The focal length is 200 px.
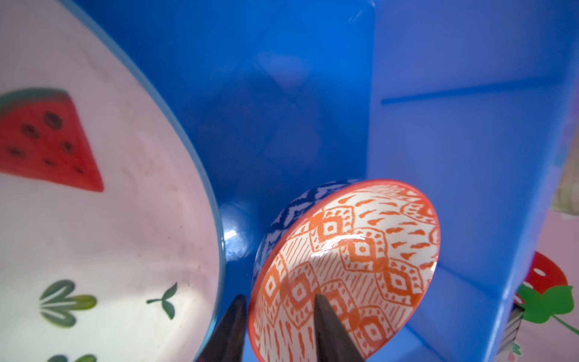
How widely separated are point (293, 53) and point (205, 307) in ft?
0.460

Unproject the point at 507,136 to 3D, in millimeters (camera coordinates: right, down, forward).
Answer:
(102, -22, 91)

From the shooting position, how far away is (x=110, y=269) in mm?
87

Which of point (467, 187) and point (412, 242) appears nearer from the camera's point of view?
point (467, 187)

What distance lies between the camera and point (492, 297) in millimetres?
107

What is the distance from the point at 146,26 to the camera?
9.5 cm

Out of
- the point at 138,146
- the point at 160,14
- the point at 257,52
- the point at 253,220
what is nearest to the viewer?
the point at 138,146

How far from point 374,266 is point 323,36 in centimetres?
15.2

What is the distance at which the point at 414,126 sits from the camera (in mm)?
128

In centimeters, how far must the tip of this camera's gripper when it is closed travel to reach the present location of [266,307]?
3.2

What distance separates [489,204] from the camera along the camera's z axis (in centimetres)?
10.1

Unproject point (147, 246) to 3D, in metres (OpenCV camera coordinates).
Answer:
(-0.058, 0.023, 0.088)

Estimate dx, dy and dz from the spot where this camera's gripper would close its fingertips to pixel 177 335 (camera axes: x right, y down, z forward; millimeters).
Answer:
(-51, 17, 8)

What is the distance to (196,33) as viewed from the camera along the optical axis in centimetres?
10.3

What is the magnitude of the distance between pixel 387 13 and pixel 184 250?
177 millimetres

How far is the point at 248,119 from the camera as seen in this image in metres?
0.123

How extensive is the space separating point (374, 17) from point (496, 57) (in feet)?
0.256

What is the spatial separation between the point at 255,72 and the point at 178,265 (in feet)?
0.344

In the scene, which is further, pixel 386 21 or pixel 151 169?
pixel 386 21

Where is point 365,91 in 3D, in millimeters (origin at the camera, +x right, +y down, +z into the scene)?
(61, -67, 148)

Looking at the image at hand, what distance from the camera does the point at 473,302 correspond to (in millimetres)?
115

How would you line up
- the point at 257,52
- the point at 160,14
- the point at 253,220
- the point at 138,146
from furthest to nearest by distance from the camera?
the point at 253,220 → the point at 257,52 → the point at 160,14 → the point at 138,146

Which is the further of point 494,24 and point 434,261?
point 434,261

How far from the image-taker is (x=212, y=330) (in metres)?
0.097

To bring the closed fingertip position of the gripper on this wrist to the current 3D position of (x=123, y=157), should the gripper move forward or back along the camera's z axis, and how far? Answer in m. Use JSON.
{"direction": "back", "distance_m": 0.019}

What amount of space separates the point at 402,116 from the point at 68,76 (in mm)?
162

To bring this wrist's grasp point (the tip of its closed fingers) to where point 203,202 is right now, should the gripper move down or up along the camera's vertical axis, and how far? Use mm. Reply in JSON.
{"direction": "up", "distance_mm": 46}
